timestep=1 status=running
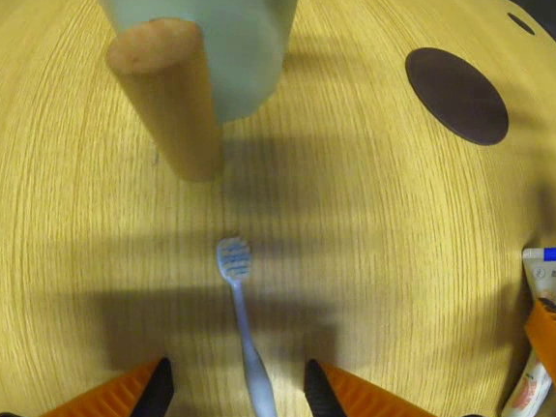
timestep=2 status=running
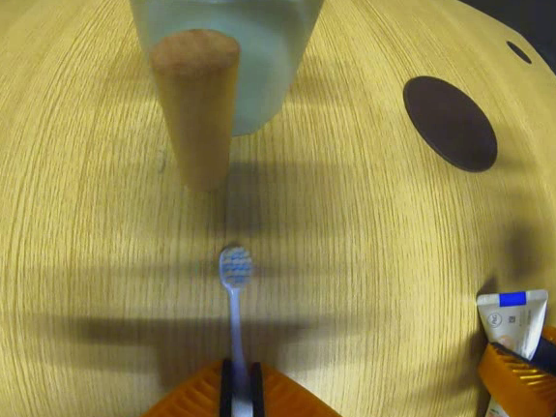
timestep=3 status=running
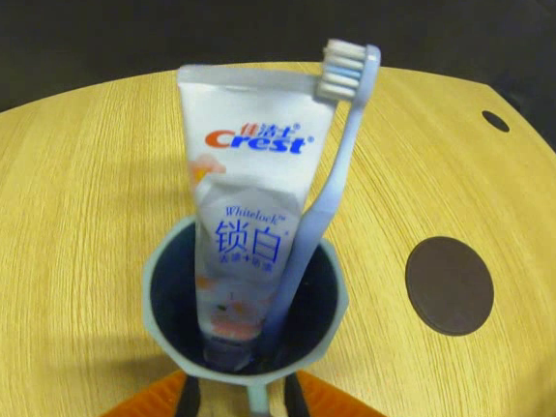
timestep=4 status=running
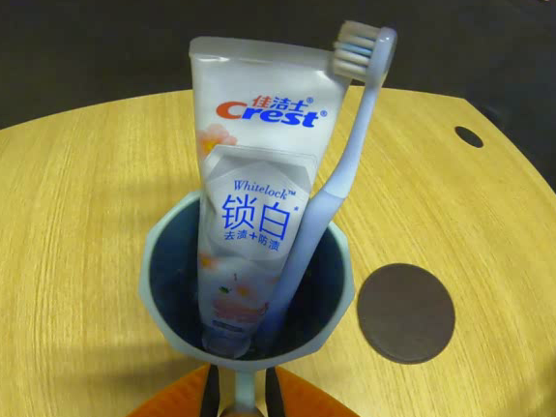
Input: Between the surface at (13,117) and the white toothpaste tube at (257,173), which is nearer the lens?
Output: white toothpaste tube at (257,173)
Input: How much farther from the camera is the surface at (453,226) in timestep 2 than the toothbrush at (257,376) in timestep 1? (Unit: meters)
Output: 0.075
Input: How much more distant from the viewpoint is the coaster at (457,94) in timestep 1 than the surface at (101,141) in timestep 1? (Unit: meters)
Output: 0.034
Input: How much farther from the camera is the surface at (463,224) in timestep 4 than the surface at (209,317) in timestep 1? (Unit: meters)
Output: 0.167
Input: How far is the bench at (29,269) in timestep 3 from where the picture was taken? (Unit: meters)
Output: 0.202
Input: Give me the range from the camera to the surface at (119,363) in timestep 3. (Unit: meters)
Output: 0.173
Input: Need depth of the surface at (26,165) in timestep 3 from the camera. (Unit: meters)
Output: 0.270
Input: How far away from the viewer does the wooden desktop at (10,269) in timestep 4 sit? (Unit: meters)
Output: 0.194
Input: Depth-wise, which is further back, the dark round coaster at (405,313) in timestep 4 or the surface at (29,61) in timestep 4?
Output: surface at (29,61) in timestep 4
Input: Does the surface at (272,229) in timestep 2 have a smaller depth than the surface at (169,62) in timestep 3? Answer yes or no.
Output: Yes
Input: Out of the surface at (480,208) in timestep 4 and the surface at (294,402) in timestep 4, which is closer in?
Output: surface at (294,402) in timestep 4
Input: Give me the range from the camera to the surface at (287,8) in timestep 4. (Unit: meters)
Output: 0.332
